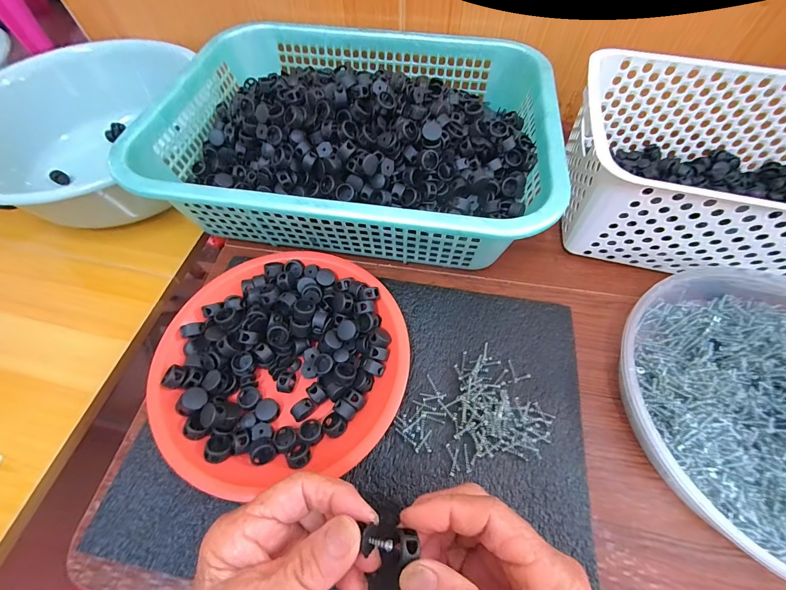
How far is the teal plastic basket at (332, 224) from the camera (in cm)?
36.0
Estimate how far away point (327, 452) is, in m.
0.256
